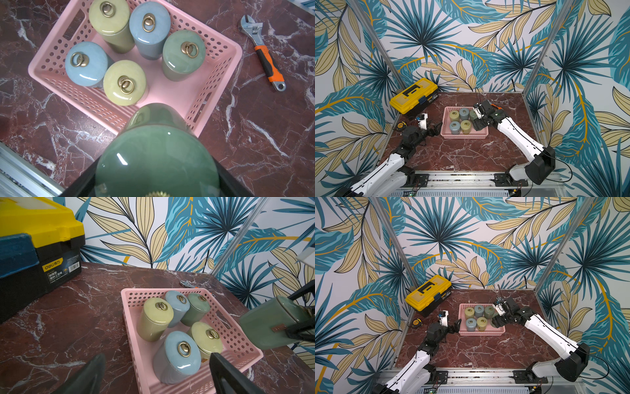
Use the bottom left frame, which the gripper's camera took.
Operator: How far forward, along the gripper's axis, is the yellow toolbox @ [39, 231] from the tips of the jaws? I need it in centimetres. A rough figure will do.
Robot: 18 centimetres
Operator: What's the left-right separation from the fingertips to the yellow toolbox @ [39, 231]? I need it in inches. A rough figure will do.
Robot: 9 inches left
